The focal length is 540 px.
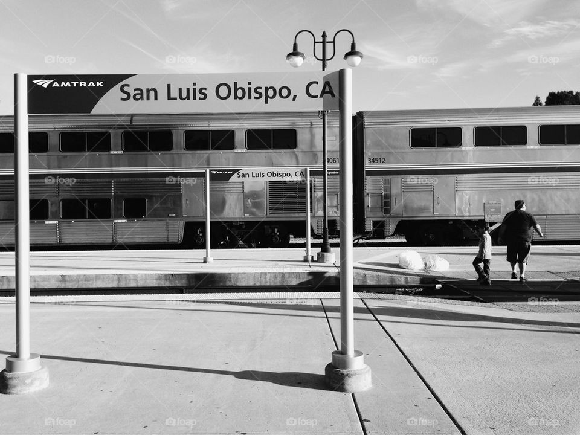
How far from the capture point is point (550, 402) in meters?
3.92

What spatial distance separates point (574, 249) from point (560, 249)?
332 millimetres

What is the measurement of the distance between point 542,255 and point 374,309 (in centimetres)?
777

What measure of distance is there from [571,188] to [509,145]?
2.32 m

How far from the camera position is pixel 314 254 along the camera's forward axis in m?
14.0

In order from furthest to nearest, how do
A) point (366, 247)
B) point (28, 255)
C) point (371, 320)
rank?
point (366, 247), point (371, 320), point (28, 255)

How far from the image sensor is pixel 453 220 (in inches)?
672

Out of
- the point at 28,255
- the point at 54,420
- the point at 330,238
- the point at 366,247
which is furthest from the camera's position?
the point at 330,238

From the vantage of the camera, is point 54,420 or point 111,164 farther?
point 111,164

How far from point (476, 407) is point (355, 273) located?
20.7ft

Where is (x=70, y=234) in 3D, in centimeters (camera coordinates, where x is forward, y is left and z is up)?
(1650, 677, -53)

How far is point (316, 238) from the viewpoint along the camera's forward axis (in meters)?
18.4

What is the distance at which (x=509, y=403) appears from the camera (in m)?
3.91

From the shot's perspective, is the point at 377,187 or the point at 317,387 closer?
the point at 317,387

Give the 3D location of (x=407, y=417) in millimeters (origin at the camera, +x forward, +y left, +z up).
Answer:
(3699, -812, -1380)

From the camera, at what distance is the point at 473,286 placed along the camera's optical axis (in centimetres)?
961

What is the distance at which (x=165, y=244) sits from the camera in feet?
62.0

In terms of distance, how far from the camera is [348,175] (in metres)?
4.31

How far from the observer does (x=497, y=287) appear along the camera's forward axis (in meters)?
9.39

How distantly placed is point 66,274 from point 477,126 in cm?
1254

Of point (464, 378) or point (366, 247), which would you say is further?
point (366, 247)

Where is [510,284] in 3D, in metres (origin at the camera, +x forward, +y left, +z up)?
(9.77, -4.03, -1.22)

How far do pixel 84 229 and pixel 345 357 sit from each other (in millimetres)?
14029
